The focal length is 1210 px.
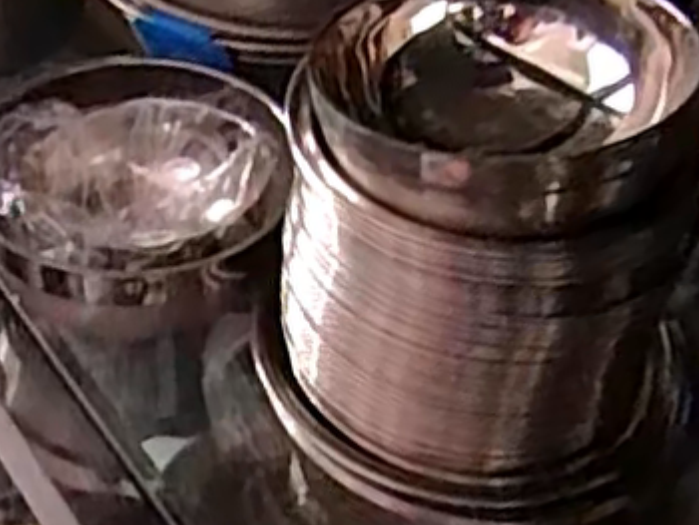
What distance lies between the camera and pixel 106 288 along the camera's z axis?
0.494 m

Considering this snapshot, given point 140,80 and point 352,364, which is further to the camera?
point 140,80

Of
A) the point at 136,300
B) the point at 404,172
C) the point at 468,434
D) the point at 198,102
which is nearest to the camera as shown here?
the point at 404,172

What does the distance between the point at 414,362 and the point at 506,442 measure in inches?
1.77

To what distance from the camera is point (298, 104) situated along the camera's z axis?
441 mm

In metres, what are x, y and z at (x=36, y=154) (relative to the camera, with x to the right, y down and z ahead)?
(-0.142, -0.049, 0.538)

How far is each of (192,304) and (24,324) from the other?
10.8cm

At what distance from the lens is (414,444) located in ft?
1.499

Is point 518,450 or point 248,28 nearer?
point 518,450

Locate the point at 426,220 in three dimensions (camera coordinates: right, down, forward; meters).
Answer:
(0.024, -0.014, 0.390)

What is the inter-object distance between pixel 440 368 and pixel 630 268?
0.074 metres

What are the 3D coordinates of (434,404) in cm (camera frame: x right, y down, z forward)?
(2.9, 5.0, 44.0)

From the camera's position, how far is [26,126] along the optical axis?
54.5 cm

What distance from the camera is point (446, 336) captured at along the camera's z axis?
41.8cm

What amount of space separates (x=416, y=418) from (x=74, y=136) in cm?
21.5

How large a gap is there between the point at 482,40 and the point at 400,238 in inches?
3.35

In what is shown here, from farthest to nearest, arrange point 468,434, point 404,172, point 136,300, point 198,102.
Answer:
1. point 198,102
2. point 136,300
3. point 468,434
4. point 404,172

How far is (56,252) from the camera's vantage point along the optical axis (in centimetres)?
48.3

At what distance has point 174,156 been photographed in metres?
0.567

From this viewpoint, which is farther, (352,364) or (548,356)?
(352,364)

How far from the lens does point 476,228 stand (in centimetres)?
38.5

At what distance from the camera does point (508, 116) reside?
43.2 centimetres
